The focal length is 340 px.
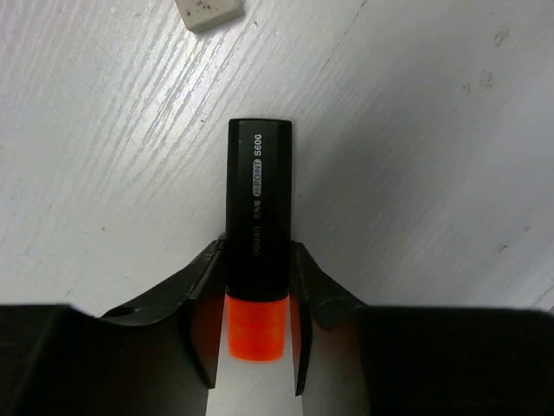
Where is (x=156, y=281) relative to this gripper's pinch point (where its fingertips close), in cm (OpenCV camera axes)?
(-4.7, 1.5, 0.6)

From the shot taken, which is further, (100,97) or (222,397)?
(222,397)

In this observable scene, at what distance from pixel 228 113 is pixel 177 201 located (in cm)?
4.2

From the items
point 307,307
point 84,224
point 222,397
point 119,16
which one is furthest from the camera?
point 222,397

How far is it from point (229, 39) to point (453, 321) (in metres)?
0.123

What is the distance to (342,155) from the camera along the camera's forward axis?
13.8 cm

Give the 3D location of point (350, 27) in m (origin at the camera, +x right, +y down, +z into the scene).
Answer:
(0.029, -0.068, 0.124)

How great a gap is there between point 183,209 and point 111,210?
3.1 centimetres

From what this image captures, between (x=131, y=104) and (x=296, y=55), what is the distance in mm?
66

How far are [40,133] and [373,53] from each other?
0.135 m

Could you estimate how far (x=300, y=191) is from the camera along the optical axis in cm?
14.3

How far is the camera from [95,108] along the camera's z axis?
0.434 ft

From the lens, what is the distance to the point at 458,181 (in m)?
0.142

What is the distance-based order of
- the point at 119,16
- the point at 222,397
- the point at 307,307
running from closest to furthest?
the point at 307,307 < the point at 119,16 < the point at 222,397

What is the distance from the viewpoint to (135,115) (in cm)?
13.3

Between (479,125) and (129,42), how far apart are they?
139 mm

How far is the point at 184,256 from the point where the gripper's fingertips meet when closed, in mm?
33

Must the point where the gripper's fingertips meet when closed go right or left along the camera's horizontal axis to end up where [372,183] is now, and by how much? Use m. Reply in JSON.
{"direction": "right", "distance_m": 0.048}

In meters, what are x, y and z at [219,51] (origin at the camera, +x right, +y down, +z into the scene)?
(-0.019, -0.060, 0.126)

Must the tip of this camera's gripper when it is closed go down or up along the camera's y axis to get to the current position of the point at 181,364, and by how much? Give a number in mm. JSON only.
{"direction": "down", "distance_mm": 20}

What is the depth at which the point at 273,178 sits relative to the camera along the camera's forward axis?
0.133 metres

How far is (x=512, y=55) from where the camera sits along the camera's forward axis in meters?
0.127

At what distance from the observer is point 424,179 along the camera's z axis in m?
0.142

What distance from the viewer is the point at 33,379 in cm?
3.8

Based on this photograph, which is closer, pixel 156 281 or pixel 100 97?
pixel 100 97

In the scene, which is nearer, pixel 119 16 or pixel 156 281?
pixel 119 16

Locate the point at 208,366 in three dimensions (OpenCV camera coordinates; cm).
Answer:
(-2.1, 5.1, 11.2)
